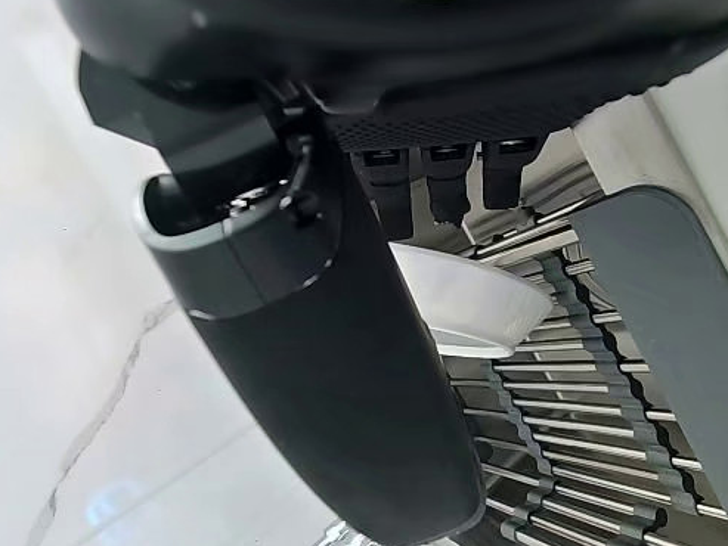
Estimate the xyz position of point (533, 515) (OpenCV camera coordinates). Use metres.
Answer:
(0.118, 0.169, 0.306)

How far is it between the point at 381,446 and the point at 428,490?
1.2cm

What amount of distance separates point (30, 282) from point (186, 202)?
0.463 metres

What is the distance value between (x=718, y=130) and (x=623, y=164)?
0.021 m

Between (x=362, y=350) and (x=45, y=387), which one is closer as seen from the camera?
(x=362, y=350)

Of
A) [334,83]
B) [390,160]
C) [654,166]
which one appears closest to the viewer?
[334,83]

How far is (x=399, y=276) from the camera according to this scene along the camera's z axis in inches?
2.37

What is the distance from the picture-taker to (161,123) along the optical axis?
5.2 centimetres

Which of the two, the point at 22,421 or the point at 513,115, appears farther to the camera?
the point at 22,421

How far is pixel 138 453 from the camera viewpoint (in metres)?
0.428

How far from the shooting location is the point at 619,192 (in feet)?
0.373

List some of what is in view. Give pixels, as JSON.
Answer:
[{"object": "bowl", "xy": [468, 298]}]

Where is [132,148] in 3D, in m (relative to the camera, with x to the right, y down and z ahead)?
(-0.240, -0.130, 0.471)

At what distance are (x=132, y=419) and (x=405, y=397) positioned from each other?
44.8 centimetres

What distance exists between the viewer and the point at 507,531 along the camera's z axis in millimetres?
311

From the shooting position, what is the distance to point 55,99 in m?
0.454

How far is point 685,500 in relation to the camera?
214 mm

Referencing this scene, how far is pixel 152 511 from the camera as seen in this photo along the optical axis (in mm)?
425
